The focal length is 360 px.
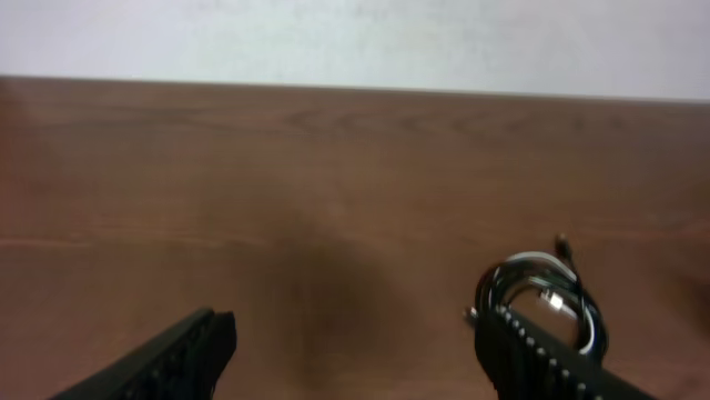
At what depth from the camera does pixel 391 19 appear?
0.604 m

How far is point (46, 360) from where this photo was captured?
36.0cm

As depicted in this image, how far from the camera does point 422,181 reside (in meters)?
0.558

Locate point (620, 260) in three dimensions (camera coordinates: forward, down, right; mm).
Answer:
(494, 83, 364)

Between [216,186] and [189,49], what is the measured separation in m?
0.277

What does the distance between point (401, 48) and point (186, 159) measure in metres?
0.408

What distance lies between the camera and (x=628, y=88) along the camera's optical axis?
740mm

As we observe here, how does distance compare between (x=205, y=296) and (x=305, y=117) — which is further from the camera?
(x=305, y=117)

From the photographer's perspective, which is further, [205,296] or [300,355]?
[205,296]

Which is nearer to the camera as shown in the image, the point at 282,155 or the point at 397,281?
the point at 397,281

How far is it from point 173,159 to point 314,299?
0.314m

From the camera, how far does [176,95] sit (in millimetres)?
644

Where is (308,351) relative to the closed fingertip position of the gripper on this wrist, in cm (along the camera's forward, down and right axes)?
(29.2, 12.9, -5.2)

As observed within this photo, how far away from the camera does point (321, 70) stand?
26.27 inches

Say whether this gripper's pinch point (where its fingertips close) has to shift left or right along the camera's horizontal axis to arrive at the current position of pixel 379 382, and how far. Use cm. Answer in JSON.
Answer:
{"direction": "right", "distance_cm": 2.4}

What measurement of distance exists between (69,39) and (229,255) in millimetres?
485

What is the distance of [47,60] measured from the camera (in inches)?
24.39

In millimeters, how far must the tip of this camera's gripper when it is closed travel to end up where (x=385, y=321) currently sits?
337

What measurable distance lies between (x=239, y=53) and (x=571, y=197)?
0.605 meters

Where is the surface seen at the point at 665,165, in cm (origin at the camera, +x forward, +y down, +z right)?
(63.1, -6.2, 54.4)

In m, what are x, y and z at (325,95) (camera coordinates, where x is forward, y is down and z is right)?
(0.677, -0.197, -0.060)

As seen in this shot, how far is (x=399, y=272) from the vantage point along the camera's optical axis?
0.455 m

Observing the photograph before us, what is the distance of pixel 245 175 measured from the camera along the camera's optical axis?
0.537m

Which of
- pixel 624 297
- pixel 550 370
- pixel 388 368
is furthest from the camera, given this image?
pixel 624 297

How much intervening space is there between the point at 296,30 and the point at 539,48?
44.2 cm

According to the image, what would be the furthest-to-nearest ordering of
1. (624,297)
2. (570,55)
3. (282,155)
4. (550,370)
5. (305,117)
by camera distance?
1. (570,55)
2. (305,117)
3. (282,155)
4. (624,297)
5. (550,370)

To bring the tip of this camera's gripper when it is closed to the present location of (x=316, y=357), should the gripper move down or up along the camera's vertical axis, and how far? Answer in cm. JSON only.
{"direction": "down", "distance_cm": 13.3}
